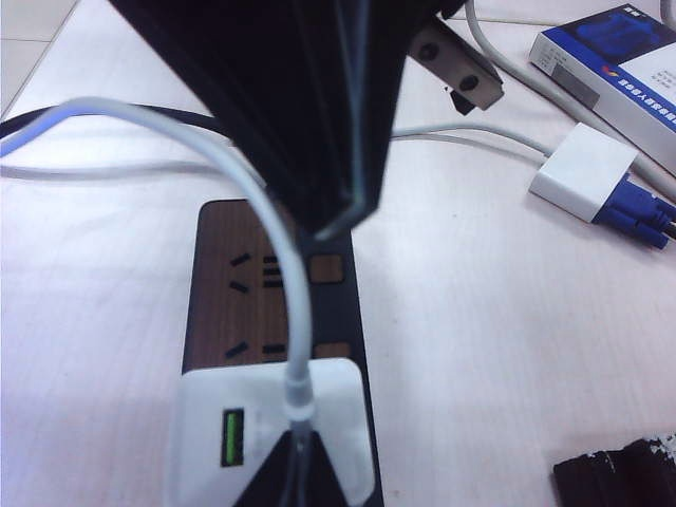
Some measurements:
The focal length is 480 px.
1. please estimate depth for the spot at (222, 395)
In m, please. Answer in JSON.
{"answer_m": 0.120}
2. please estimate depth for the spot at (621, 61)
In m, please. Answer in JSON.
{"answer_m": 0.274}
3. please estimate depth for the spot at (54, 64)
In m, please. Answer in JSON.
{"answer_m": 0.278}
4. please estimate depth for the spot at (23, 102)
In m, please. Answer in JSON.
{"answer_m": 0.263}
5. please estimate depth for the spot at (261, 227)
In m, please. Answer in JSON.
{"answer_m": 0.182}
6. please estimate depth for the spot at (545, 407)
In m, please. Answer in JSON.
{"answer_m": 0.187}
